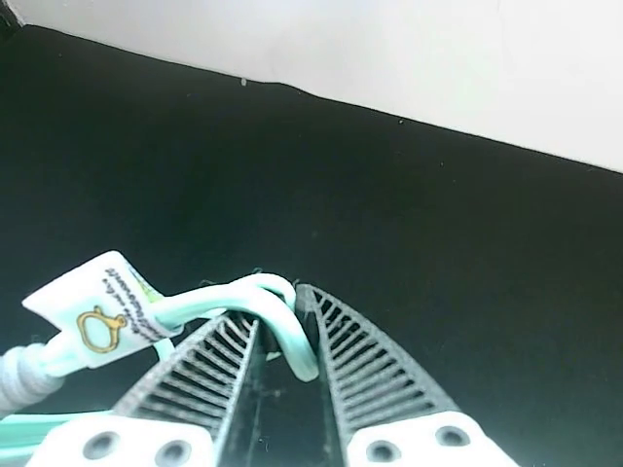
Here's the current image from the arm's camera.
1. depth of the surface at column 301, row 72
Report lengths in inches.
19.5 in.
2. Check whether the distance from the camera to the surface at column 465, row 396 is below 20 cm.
No.
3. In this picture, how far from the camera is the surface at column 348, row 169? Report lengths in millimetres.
450 mm.
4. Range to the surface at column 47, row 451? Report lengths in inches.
2.8 in.
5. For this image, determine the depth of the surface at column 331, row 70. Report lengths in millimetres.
476 mm.
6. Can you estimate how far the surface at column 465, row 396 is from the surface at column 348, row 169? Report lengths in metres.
0.234 m.
